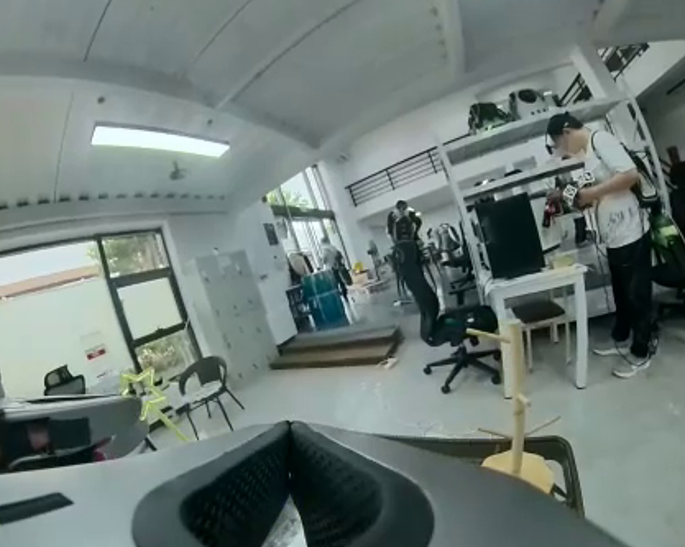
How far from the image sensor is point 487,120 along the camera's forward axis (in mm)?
2019

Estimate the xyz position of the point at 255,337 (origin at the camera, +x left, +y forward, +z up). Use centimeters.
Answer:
(117.7, 314.6, -87.0)

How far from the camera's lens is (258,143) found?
8.583 feet

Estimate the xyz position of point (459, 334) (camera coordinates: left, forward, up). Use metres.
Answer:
(-0.853, 1.722, -0.420)

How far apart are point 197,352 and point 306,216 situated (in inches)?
151.52

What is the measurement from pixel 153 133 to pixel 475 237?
103.22 inches

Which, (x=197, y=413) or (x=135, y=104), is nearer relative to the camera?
(x=135, y=104)

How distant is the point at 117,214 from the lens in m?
2.177

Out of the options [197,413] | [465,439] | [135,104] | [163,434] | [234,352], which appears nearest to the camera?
[465,439]

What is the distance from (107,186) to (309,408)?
311.2 centimetres

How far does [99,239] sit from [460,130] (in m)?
7.703

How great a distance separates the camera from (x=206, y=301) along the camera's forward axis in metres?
2.671

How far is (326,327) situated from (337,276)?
102.6cm

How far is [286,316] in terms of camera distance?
3.782 meters

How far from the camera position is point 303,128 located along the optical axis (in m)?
2.692

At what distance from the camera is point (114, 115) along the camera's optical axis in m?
1.244

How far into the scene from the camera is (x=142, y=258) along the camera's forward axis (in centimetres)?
259.5

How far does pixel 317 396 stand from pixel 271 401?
0.514m

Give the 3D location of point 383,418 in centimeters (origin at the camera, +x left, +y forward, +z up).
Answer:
(-32.4, 160.5, -101.9)

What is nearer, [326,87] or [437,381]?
[437,381]

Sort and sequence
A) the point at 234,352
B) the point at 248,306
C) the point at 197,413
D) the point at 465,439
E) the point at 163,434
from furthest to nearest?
the point at 248,306 > the point at 234,352 > the point at 197,413 > the point at 163,434 > the point at 465,439

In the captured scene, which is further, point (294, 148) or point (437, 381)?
point (294, 148)

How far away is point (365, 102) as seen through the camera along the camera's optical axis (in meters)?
2.582
